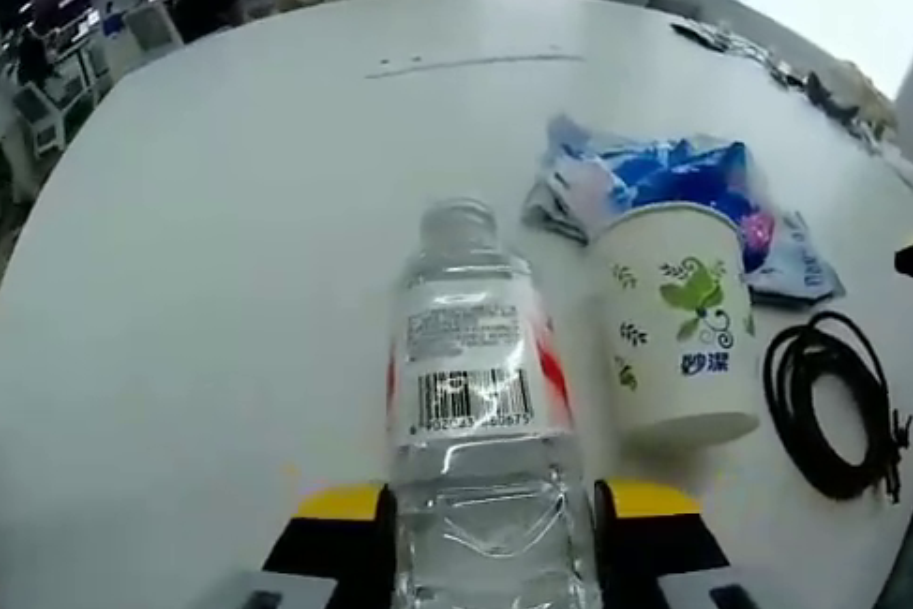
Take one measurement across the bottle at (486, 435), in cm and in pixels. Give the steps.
Real span ~ 4.8 cm
Opposite edges: (391, 439), (573, 433)
Span in the image = sqrt((573 - 391)**2 + (439 - 433)**2) = 182 px
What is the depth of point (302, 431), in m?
0.14
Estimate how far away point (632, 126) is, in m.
0.31
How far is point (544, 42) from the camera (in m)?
0.45
